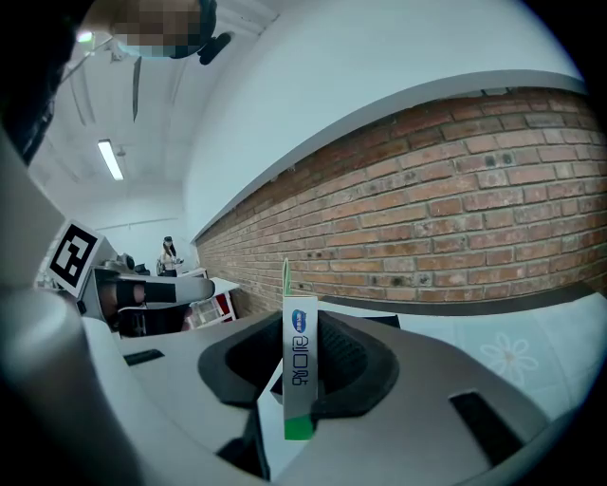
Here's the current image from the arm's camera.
* **camera-to-spot at column 224, row 214 distance (mm):** 1394
* **distant one of the spot at column 273, row 263, the spot at column 249, row 138:** spot at column 273, row 263
* **farthest of the spot at column 261, row 270 and the spot at column 363, row 167:** spot at column 261, row 270
* **nearer of the spot at column 236, row 121 and the spot at column 344, row 213:** spot at column 344, row 213
* **line length the spot at column 344, row 213 to the spot at column 273, row 263 (mm):** 579
